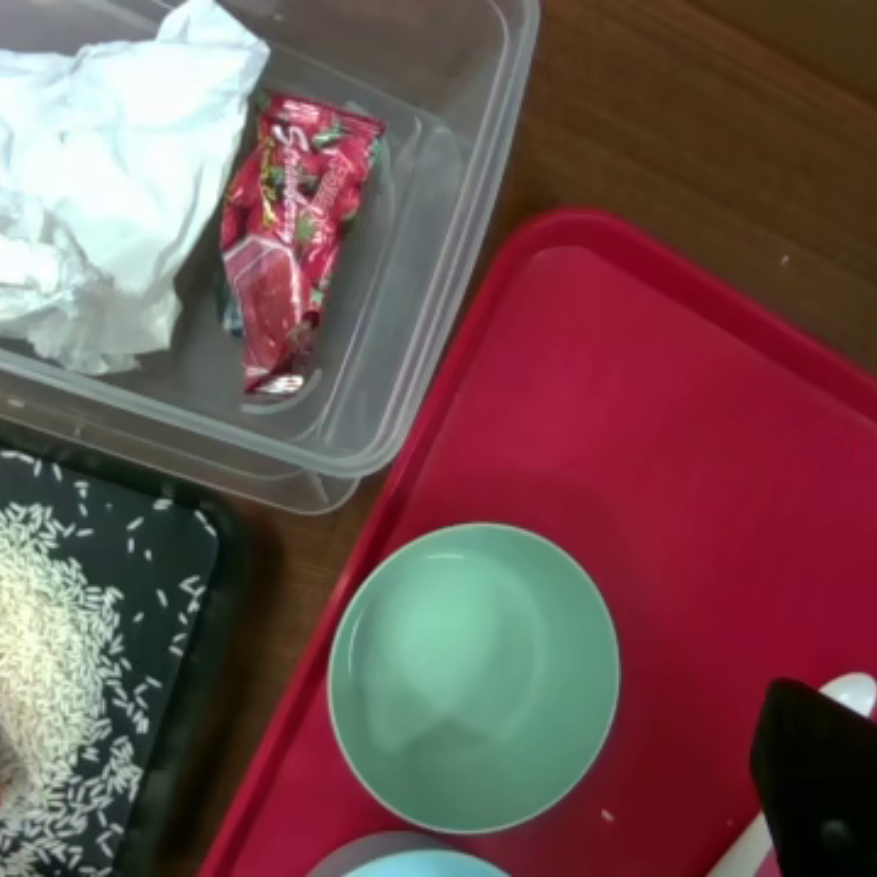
1. How far does the red wrapper near column 291, row 198 sit to either side of the jaws?
(1) left by 3.5 cm
(2) right by 3.5 cm
1
2. How much approach distance remains between the fingertips and the red wrapper near column 291, row 198?
(1) 26.4 cm
(2) 14.2 cm
1
3. How far vertically does the red wrapper near column 291, row 198 sit from the gripper's forward line, in the gripper's own frame (centimetres)?
Up by 1.9 cm
